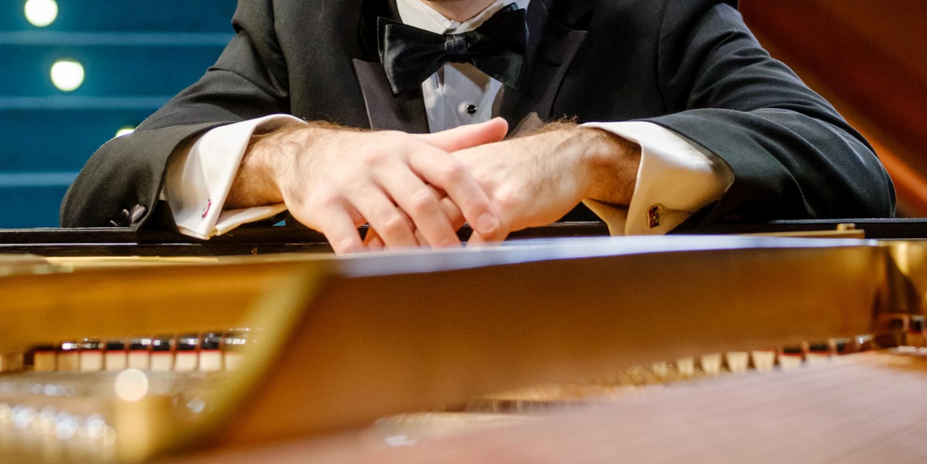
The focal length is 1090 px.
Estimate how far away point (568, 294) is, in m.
0.457
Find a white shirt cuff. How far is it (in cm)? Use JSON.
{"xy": [663, 180], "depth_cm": 78.6}
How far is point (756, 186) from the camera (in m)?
0.786
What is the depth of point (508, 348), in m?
0.440
